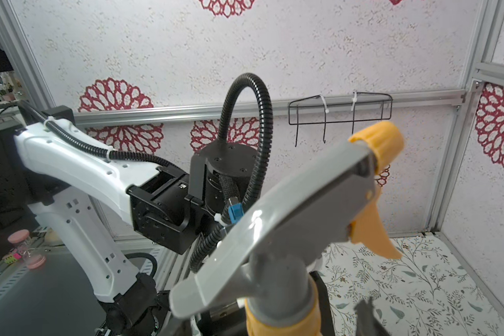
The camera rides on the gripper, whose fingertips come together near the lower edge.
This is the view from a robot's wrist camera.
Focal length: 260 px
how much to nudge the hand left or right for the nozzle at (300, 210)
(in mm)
8 to the right

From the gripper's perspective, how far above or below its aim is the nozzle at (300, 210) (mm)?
42 up

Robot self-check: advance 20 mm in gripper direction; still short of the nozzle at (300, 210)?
No.

